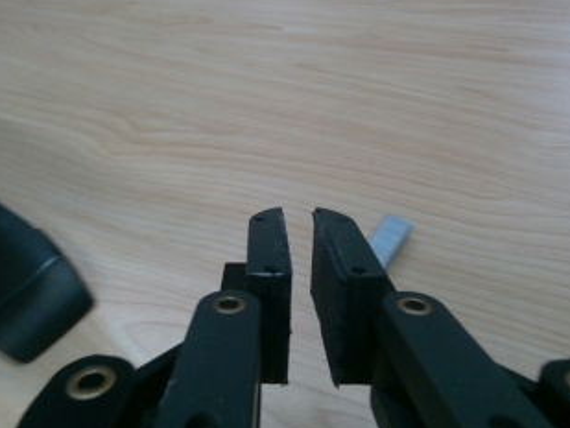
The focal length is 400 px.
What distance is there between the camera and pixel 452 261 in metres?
0.184

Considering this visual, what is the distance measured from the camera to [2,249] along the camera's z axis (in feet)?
0.614

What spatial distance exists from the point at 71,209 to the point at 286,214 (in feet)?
0.405

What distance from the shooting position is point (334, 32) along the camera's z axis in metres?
0.333

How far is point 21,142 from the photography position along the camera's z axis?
26.6cm

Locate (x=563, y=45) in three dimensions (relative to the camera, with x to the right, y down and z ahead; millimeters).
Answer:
(198, -120, 295)

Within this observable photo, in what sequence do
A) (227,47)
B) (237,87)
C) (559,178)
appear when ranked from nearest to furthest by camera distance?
(559,178) < (237,87) < (227,47)

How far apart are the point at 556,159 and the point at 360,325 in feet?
0.668

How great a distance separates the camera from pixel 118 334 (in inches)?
6.69

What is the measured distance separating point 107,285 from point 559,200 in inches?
8.80

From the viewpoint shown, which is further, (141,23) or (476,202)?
(141,23)

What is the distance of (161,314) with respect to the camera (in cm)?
17.5

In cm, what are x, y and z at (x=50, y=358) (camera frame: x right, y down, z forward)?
(-10.0, 6.2, 16.5)

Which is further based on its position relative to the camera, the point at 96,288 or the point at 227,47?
the point at 227,47

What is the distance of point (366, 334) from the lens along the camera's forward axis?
74 millimetres

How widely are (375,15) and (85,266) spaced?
0.306 metres

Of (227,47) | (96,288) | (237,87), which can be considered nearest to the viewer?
(96,288)

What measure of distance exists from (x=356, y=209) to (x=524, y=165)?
0.095 m

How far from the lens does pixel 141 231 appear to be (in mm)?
207

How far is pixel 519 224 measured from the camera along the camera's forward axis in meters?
0.195

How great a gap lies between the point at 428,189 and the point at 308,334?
10.2 centimetres

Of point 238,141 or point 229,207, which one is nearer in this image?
point 229,207

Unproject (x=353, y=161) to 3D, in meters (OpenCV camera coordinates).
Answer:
(0.038, -0.030, 0.231)
